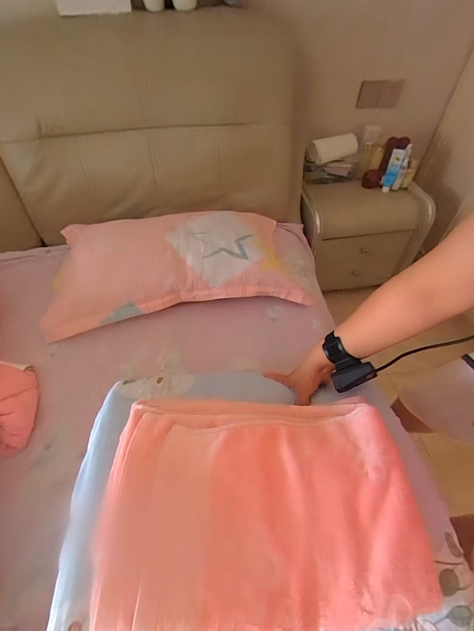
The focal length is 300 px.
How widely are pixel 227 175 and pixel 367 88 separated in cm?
74.8

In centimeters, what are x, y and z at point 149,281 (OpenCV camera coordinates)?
(-23.8, -9.3, 81.0)

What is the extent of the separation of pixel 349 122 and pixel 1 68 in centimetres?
130.2

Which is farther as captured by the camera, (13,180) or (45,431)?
(13,180)

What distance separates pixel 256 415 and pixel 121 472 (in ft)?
0.629

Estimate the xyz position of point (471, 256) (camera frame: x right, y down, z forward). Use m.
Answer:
(0.270, -0.068, 0.341)

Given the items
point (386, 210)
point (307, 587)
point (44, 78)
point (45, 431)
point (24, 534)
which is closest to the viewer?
point (307, 587)

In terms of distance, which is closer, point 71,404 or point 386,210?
point 71,404

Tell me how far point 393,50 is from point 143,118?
0.987m

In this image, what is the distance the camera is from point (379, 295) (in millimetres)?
452

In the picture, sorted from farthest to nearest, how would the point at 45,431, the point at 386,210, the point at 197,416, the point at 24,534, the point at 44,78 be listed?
the point at 386,210 → the point at 44,78 → the point at 45,431 → the point at 24,534 → the point at 197,416

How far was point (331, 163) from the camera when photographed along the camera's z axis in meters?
1.283

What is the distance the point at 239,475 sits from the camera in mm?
385

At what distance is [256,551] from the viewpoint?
341 millimetres

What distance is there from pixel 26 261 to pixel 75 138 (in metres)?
0.439

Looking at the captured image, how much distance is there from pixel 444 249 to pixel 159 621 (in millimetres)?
513

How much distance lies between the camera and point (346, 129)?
4.539 ft

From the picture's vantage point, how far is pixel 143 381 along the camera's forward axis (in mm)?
542

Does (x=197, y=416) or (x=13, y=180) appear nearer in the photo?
(x=197, y=416)

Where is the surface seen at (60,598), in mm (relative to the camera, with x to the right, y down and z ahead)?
(-185, 296, 310)

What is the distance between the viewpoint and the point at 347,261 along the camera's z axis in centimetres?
135.3

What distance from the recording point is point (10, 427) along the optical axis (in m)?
0.617

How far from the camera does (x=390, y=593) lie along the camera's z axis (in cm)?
30.9
